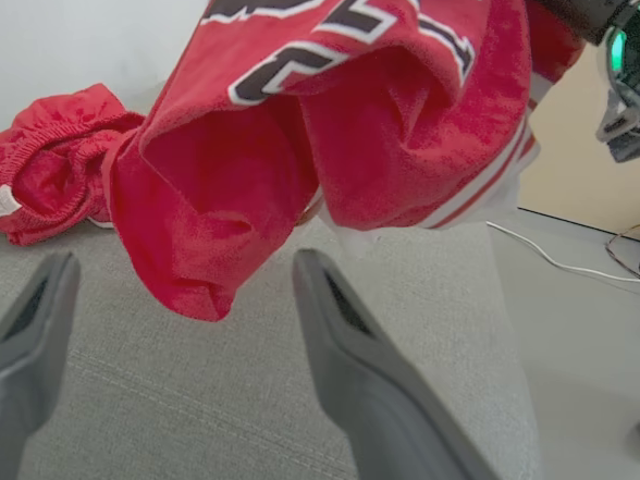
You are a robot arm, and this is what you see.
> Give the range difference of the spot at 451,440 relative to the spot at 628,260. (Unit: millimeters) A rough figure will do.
-1403
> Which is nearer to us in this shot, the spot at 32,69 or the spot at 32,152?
spot at 32,152
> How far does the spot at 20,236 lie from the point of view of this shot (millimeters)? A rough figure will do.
355
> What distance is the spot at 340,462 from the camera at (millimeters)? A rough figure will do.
330
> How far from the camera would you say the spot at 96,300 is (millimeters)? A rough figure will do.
349
